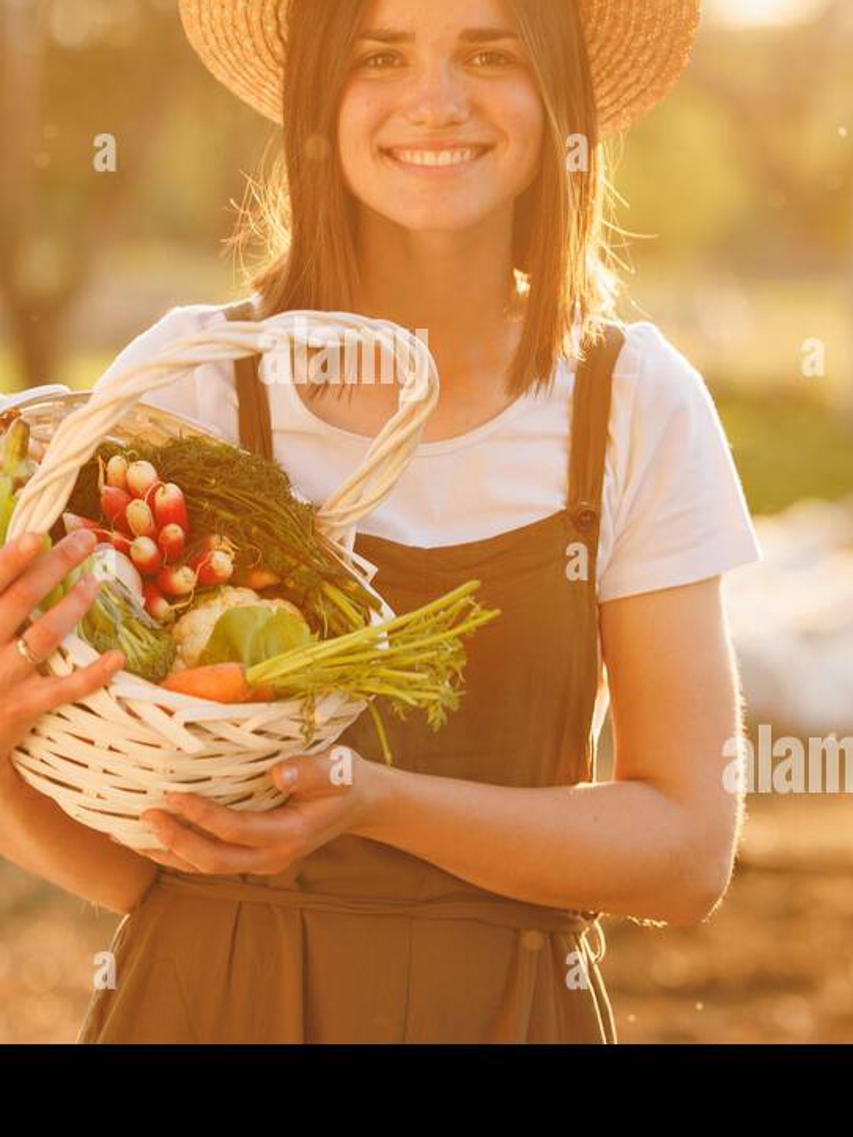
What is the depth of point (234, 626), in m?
1.999
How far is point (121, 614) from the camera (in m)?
1.960
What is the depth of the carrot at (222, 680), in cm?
188.7
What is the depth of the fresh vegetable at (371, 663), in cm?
191.5
